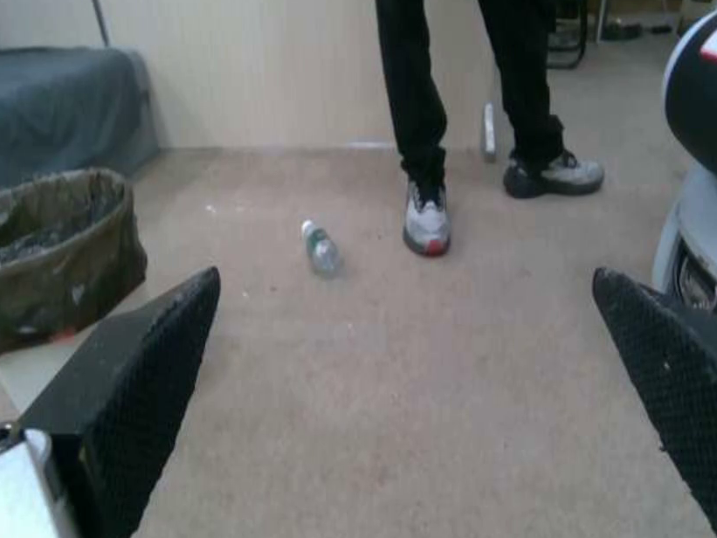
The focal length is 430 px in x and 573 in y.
Of pixel (280,160) and pixel (169,216), nearest the camera position is pixel (169,216).
Seen from the camera, pixel (319,325) lies at a depth of 0.84 m.
The scene depth at pixel (514,163) is 1.21 m.
Pixel (27,40) has a depth from the camera of 1.64 m.
The depth of pixel (583,70) is 2.27 m.
The distance from pixel (514,163) to pixel (583,70) is 1.44 m.
